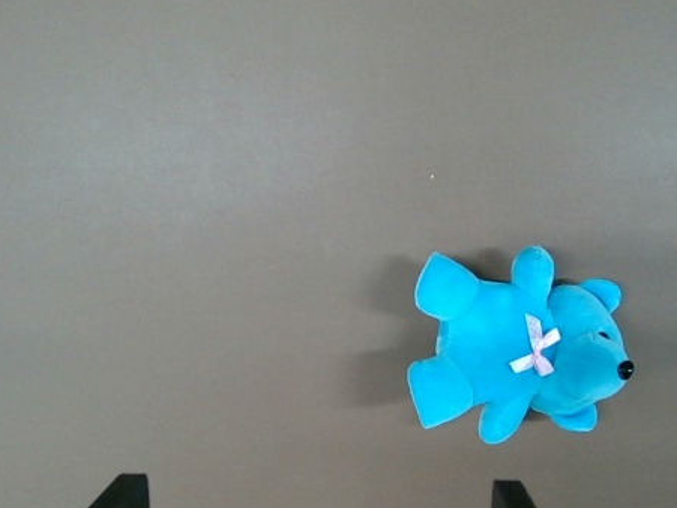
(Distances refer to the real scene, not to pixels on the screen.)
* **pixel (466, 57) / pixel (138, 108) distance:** 296 mm
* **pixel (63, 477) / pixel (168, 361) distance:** 172 mm
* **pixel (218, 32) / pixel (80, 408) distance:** 383 mm
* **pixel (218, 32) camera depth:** 530 mm
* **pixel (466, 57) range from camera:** 516 mm
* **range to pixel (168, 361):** 565 mm
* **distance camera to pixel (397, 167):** 529 mm
